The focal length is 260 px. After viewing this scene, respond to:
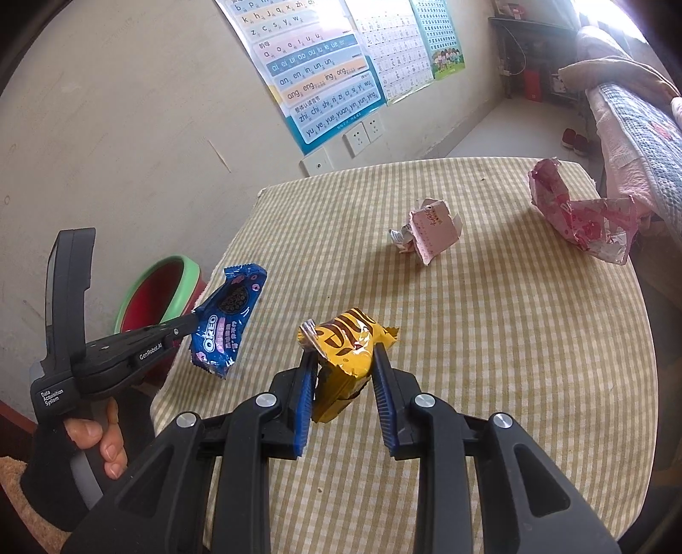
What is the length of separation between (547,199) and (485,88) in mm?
1738

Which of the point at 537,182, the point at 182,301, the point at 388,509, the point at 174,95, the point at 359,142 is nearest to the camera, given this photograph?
the point at 388,509

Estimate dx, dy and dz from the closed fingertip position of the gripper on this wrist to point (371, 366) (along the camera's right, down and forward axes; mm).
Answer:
(11, -5, -27)

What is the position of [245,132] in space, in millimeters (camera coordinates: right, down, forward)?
(-230, -370, 518)

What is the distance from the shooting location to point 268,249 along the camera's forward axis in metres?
0.344

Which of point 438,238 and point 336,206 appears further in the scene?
point 336,206

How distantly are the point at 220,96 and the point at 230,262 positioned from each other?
41.6 cm

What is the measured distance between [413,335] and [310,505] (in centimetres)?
16.3

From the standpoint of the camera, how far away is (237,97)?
1.496 feet

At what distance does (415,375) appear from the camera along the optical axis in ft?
0.610

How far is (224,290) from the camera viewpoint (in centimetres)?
23.5

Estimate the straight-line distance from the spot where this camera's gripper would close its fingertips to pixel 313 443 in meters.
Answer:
0.104

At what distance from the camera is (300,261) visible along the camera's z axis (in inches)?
12.15

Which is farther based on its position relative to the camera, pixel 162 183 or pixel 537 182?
pixel 162 183

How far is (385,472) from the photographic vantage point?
0.491 ft

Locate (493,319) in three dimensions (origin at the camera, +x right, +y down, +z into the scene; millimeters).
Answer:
(123, 26, 185)

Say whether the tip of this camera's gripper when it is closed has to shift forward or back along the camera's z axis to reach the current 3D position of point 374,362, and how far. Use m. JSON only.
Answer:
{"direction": "back", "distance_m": 0.026}

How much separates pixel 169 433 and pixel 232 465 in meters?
0.025

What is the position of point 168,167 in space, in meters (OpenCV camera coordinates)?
(-0.375, -0.260, 0.434)

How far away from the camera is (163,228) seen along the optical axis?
486 mm

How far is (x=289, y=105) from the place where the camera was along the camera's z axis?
1.814ft

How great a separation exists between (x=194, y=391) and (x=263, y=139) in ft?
1.899

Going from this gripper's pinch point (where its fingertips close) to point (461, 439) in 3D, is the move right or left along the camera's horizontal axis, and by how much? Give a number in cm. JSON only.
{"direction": "right", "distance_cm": 3.0}

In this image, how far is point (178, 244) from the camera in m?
0.530

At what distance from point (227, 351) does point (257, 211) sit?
10.79 inches

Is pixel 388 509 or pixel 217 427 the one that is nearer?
pixel 217 427

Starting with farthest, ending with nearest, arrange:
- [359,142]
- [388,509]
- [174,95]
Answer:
1. [359,142]
2. [174,95]
3. [388,509]
